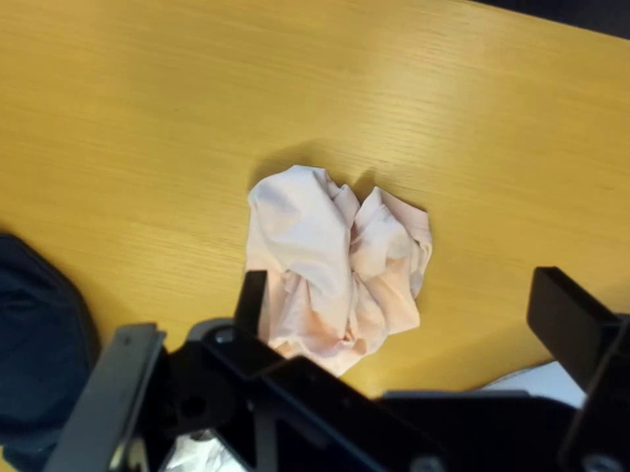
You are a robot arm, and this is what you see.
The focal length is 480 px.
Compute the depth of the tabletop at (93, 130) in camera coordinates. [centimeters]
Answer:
43.6 cm
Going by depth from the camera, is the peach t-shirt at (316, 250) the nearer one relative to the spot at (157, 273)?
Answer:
yes
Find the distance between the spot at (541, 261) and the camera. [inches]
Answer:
18.4 in
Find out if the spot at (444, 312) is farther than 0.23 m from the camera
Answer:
yes
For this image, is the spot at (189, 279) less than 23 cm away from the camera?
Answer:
no
